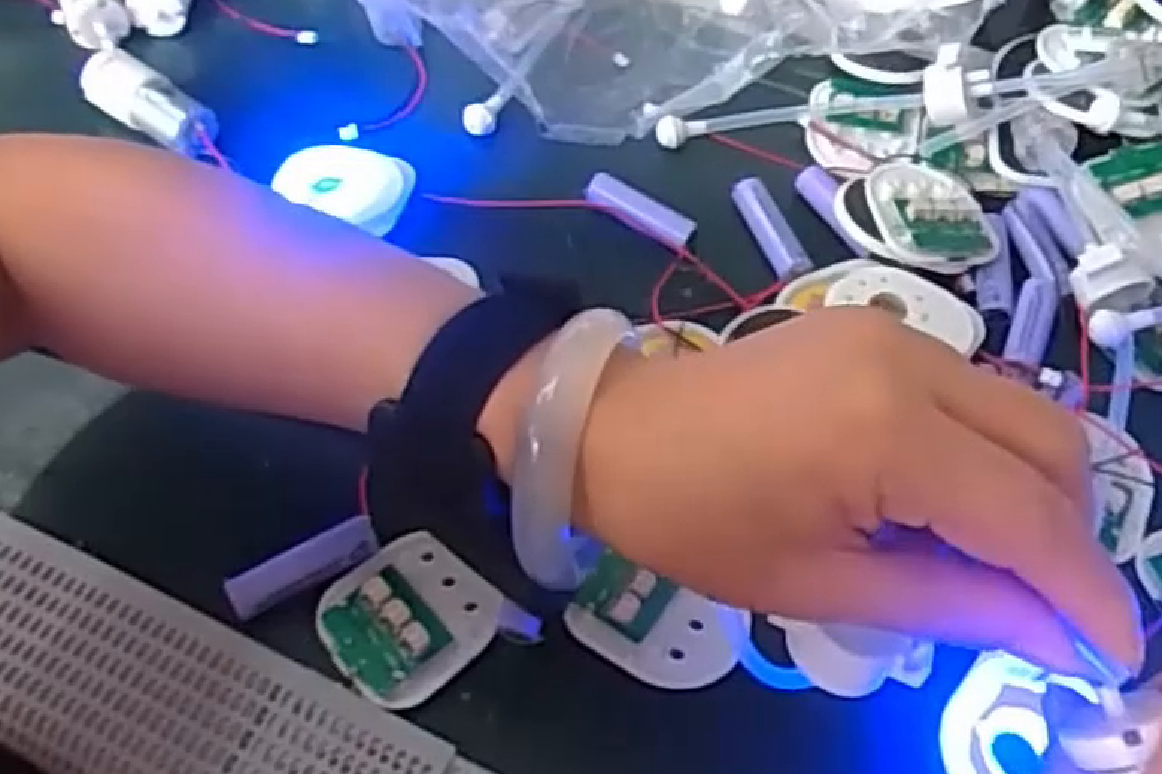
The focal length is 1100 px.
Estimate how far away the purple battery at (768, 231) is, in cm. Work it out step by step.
Endpoints: (740, 181), (798, 277)
True size ≈ 4.9 cm
Size in pixels = √((798 − 740)² + (277 − 181)²) = 112 px
Depth = focal length × true size / size in pixels = 1100 × 4.9 / 112 = 48.1 cm
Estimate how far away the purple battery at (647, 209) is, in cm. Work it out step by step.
Endpoints: (587, 185), (693, 241)
True size ≈ 5.1 cm
Size in pixels = √((693 − 587)² + (241 − 185)²) = 120 px
Depth = focal length × true size / size in pixels = 1100 × 5.1 / 120 = 46.8 cm
